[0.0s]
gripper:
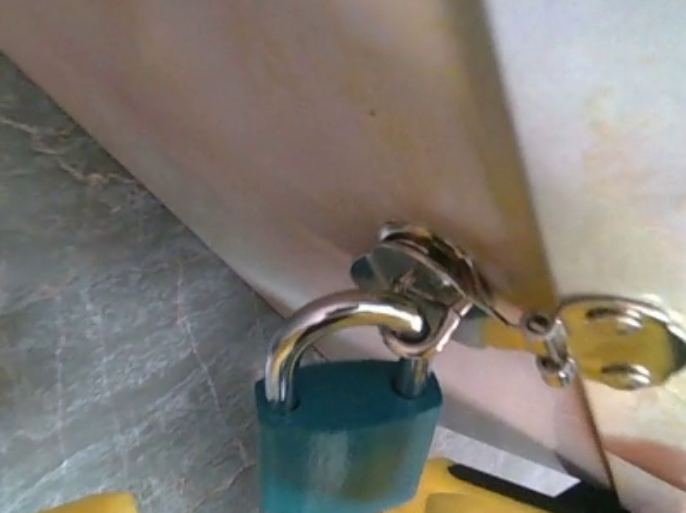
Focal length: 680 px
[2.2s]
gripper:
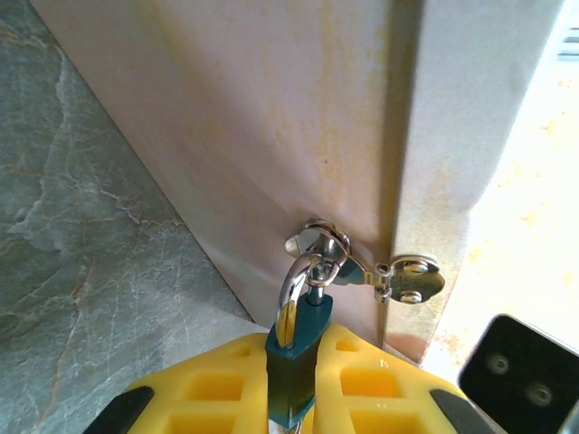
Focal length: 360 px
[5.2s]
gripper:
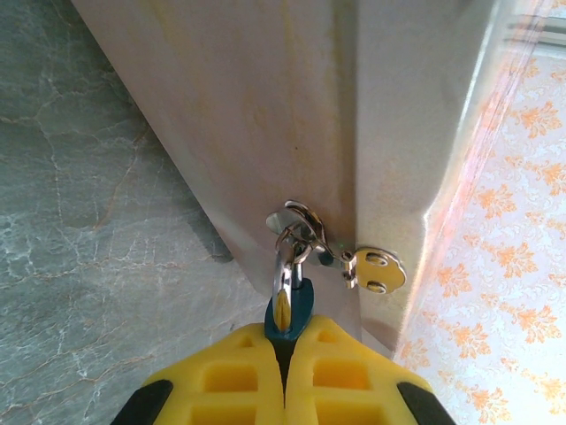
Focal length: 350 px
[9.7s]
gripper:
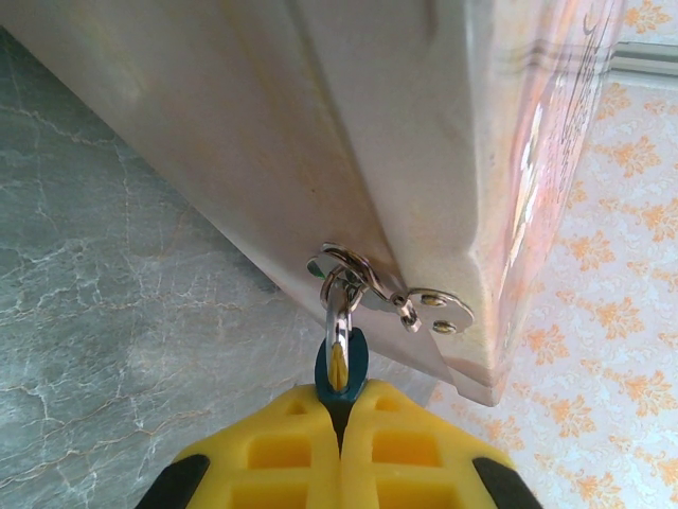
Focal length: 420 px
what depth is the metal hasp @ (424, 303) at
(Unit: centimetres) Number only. 8.6
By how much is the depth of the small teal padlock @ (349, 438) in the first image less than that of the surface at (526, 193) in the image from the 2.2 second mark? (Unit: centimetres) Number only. 44.5
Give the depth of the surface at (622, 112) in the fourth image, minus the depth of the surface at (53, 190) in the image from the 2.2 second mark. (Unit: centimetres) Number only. 50.6
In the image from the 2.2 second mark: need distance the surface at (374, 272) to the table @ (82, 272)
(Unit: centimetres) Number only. 7.3
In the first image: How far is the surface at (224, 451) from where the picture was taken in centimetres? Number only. 14.7
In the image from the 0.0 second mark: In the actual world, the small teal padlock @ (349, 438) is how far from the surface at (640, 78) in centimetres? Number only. 6.2
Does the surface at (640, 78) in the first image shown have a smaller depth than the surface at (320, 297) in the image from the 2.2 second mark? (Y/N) Y.
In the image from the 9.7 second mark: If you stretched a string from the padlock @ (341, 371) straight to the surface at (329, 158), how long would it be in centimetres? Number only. 4.1
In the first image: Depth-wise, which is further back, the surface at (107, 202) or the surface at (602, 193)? surface at (107, 202)
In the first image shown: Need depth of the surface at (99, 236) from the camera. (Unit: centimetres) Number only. 10.6
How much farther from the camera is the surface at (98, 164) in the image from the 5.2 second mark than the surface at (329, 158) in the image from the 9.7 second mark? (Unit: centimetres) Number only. 5.0
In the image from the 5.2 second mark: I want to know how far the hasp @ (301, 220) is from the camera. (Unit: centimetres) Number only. 8.1
